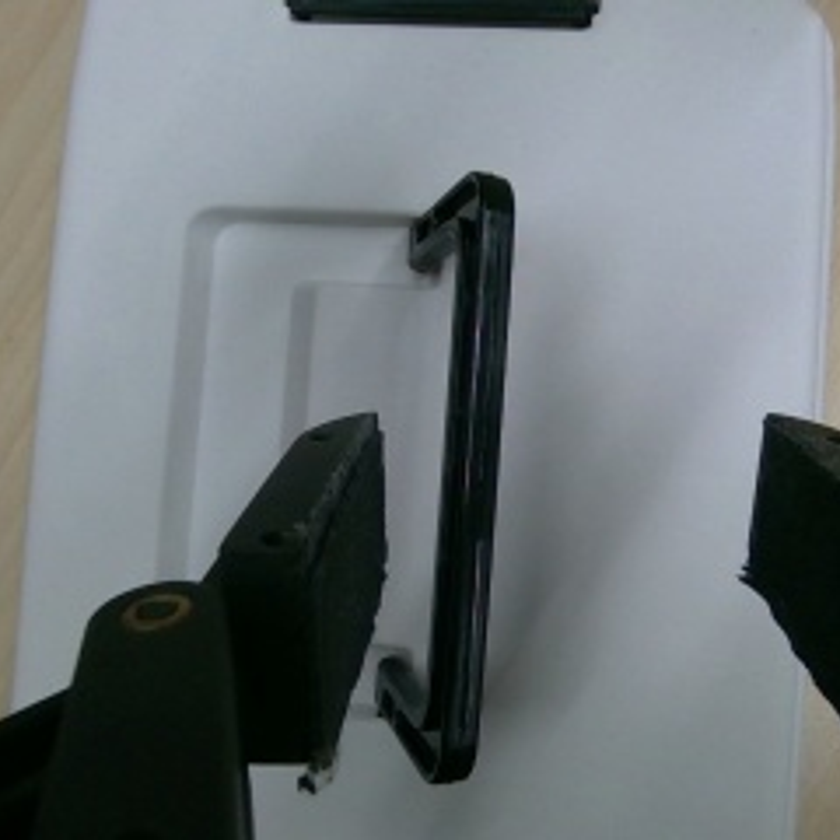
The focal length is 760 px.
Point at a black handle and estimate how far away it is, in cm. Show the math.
Location: (463, 229)
Endpoints: (423, 774), (467, 177)
Apparent size = √((467 - 423)² + (774 - 177)²) = 599 px
Actual size ≈ 10.6 cm
Depth = focal length · actual size / apparent size = 760 · 10.6 / 599 = 13.4 cm
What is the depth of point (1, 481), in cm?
20.0
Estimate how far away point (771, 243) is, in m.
0.166
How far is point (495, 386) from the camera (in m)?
0.126
